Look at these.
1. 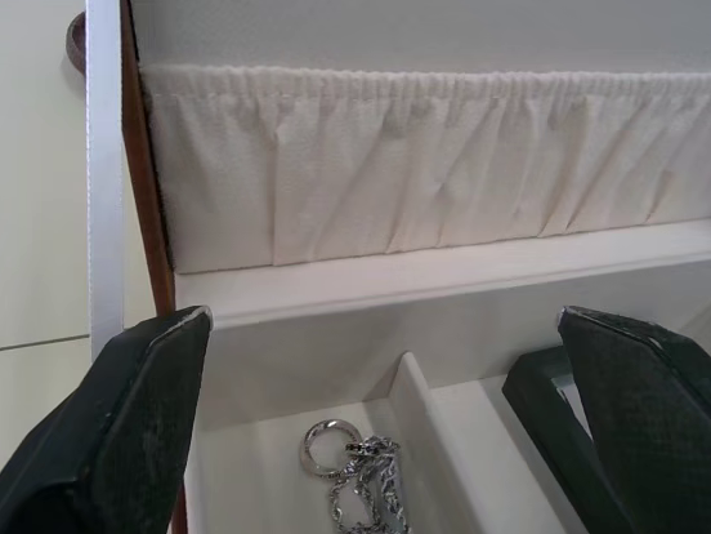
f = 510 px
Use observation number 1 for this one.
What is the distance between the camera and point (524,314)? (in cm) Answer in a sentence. Point (524,314) sits 17.8 centimetres from the camera.
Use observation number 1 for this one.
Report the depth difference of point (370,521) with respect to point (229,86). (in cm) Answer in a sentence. Point (370,521) sits deeper in the scene than point (229,86), by 3.2 centimetres.
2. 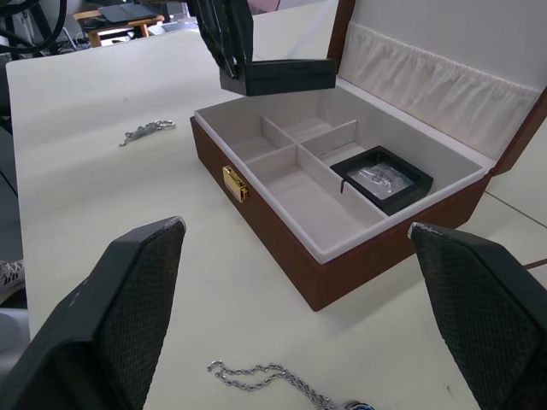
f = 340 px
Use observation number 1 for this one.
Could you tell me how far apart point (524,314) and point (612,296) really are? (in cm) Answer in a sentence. The Euclidean distance from point (524,314) to point (612,296) measures 3.6 centimetres.
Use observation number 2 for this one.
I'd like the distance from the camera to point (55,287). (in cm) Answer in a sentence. The depth at point (55,287) is 25.4 centimetres.
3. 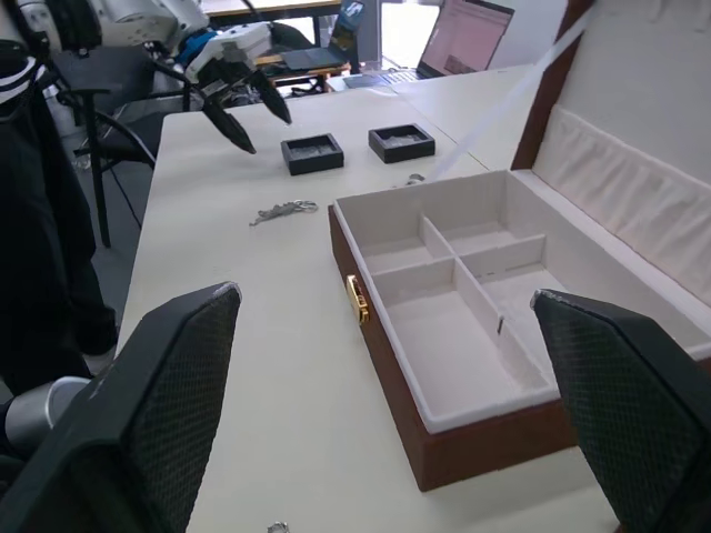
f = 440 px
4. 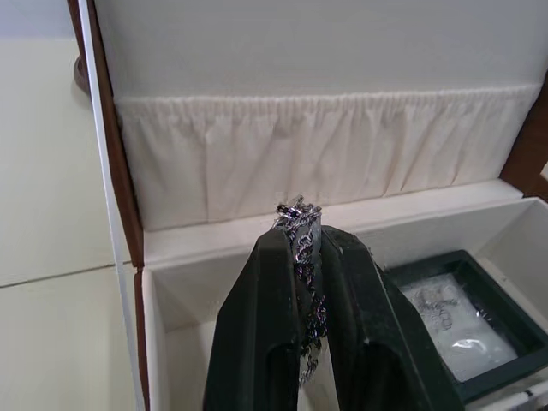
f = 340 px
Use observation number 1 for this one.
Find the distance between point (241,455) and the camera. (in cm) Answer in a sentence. The range from the camera to point (241,455) is 16.8 centimetres.
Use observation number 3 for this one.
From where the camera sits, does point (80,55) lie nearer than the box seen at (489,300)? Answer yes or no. no
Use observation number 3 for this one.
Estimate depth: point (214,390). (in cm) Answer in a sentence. The z-distance from the camera to point (214,390) is 8.2 centimetres.
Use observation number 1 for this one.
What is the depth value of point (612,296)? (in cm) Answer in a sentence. The depth of point (612,296) is 18.6 centimetres.
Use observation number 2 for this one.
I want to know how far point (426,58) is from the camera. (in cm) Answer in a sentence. Looking through the camera, point (426,58) is about 30.7 centimetres away.
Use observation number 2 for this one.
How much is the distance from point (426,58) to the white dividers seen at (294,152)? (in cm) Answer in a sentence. The real-world distance between point (426,58) and the white dividers seen at (294,152) is approximately 15.0 centimetres.
